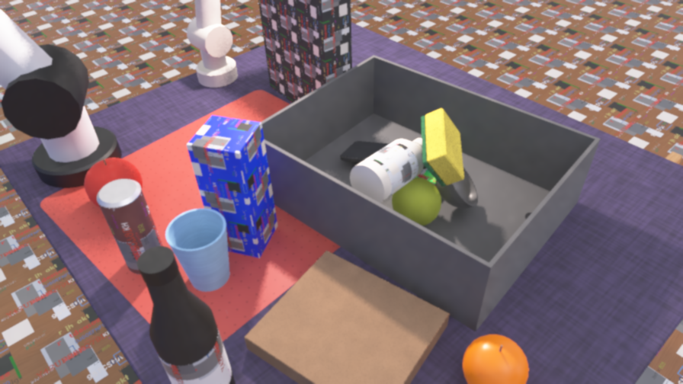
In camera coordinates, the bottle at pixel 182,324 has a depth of 18.4 inches.
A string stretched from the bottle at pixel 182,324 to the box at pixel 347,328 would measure 8.5 inches.
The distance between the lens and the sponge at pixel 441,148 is 26.7 inches.
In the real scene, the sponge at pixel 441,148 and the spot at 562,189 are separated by 6.5 inches, point to point.
